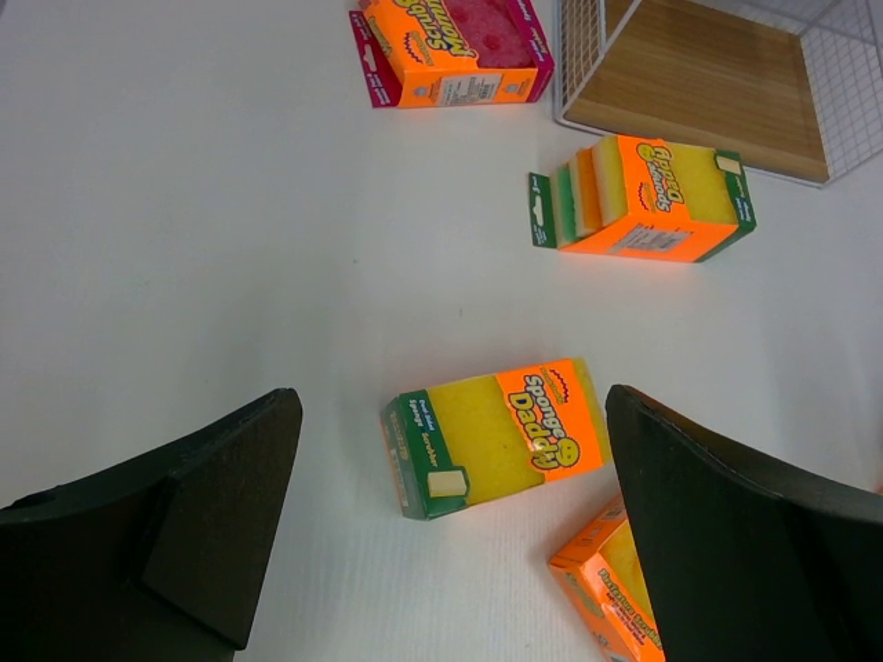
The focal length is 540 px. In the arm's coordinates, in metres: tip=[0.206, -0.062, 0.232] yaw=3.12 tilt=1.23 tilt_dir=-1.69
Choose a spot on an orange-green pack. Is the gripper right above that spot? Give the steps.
Orange-green pack: pixel (476, 440)
Spot straight below the gripper: (363, 472)
Gap right in the picture ~ 0.057 m
Gap up in the picture ~ 0.013 m
Picture right, in the arm's axes = (cos(yaw), sin(yaw)) = (cos(3.12), sin(3.12)) = (-1.000, 0.022)
Picture up, in the arm's axes = (-sin(yaw), cos(yaw)) = (-0.022, -1.000)
Move = gap right * picture right + gap up * picture up = 0.057 * (-1.000, 0.022) + 0.013 * (-0.022, -1.000) = (-0.057, -0.012) m
Target = tip + move = (0.206, -0.062) + (-0.057, -0.012) = (0.149, -0.074) m
Length of the move = sqrt((-0.057)**2 + (-0.012)**2) = 0.058 m
Lined up (within 0.02 m)? 0.058 >= 0.02, so no
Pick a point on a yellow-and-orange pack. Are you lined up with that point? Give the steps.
Yellow-and-orange pack: pixel (596, 568)
Spot straight below the gripper: (363, 472)
Gap right in the picture ~ 0.141 m
Gap up in the picture ~ -0.057 m
Picture right, in the arm's axes = (cos(yaw), sin(yaw)) = (cos(3.12), sin(3.12)) = (-1.000, 0.022)
Picture up, in the arm's axes = (-sin(yaw), cos(yaw)) = (-0.022, -1.000)
Move = gap right * picture right + gap up * picture up = 0.141 * (-1.000, 0.022) + (-0.057) * (-0.022, -1.000) = (-0.140, 0.060) m
Target = tip + move = (0.206, -0.062) + (-0.140, 0.060) = (0.066, -0.002) m
Length of the move = sqrt((-0.140)**2 + 0.060**2) = 0.152 m
Lined up (within 0.02 m)? 0.152 >= 0.02, so no
